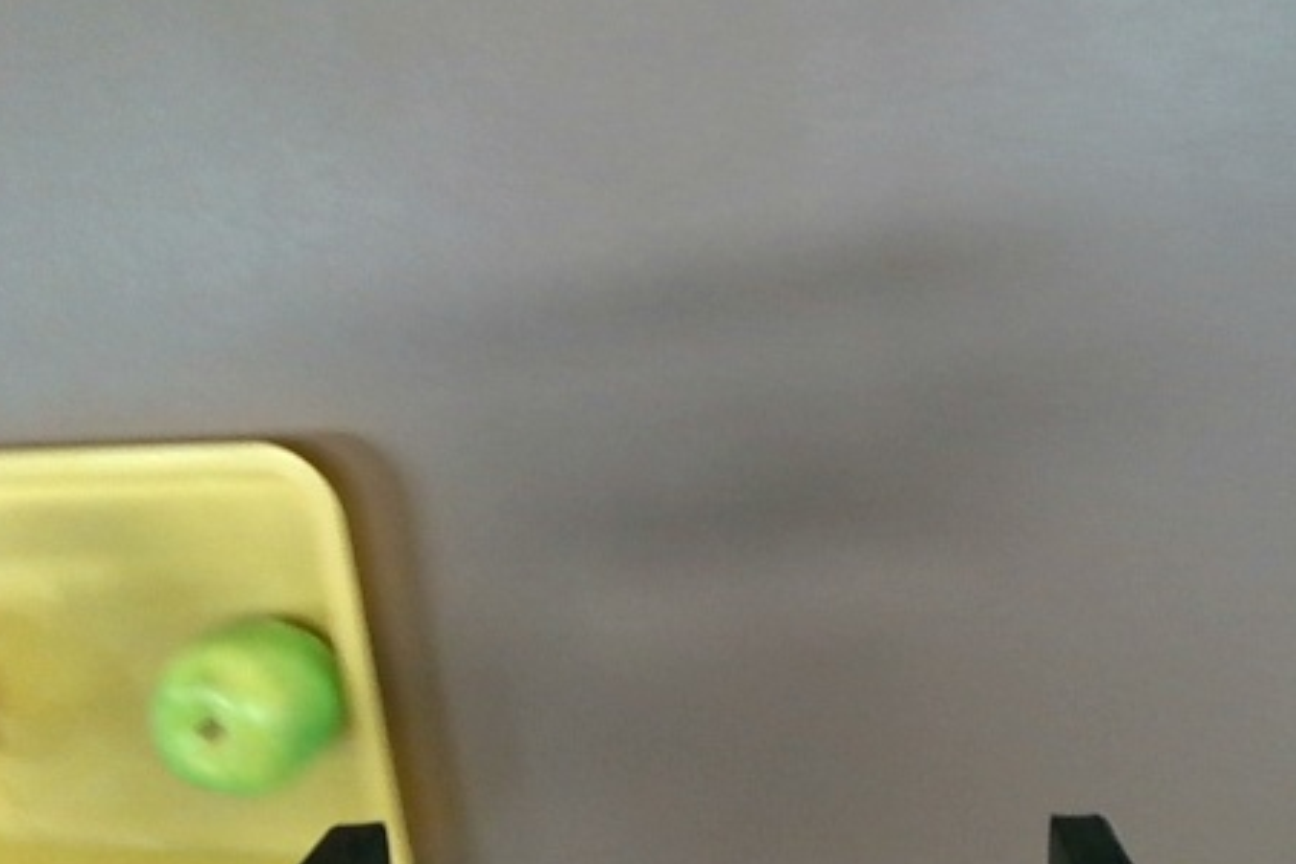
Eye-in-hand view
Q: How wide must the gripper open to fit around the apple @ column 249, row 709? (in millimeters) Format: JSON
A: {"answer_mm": 84}
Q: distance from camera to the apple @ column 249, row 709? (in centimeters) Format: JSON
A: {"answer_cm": 51.1}
